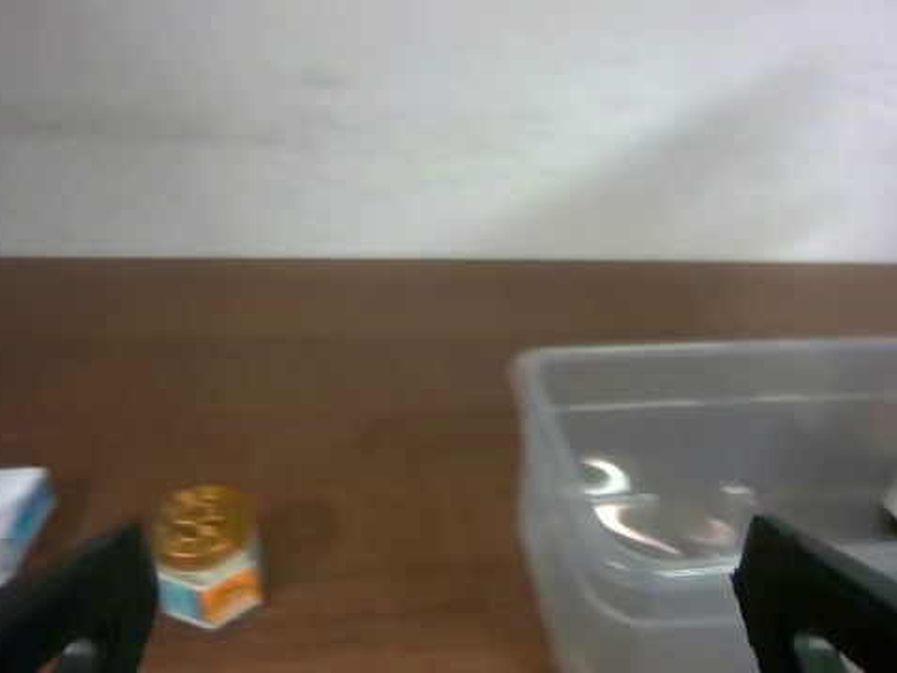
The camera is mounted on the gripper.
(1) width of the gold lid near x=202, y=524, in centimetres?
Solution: My estimate is 3.8 centimetres.
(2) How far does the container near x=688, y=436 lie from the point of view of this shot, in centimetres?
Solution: Somewhere near 32.8 centimetres.
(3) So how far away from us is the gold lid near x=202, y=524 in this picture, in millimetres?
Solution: 252 millimetres.
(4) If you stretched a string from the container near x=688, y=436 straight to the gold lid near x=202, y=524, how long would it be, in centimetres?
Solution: Approximately 24.5 centimetres.
